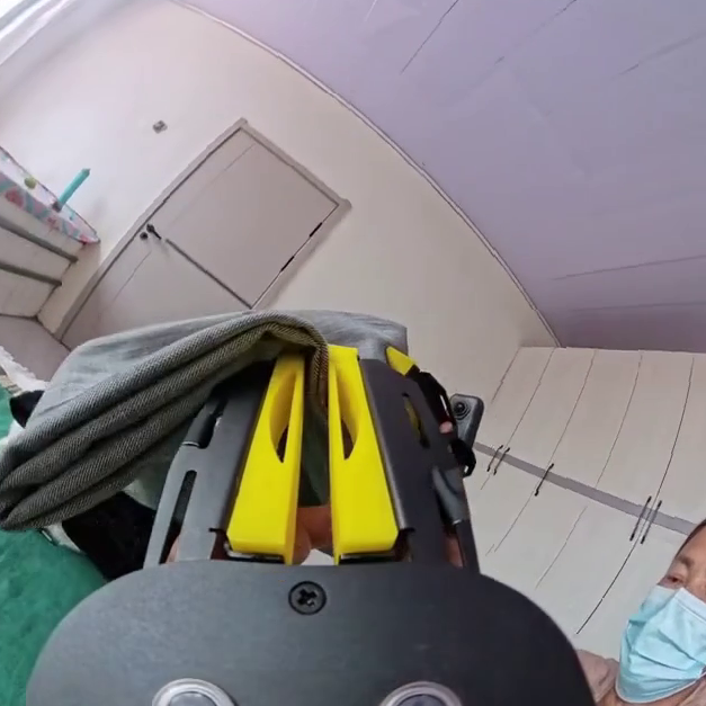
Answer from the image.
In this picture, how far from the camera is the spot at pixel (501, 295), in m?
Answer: Its depth is about 3.01 m.
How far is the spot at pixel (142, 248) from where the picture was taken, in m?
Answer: The camera is 1.88 m from the spot at pixel (142, 248).
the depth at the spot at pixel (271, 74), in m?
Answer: Somewhere near 2.08 m.
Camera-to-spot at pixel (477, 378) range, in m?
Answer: Close to 3.05 m.
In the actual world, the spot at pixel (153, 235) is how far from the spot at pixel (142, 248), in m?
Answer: Close to 0.12 m.
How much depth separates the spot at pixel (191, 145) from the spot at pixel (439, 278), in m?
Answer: Depth difference is 0.83 m.
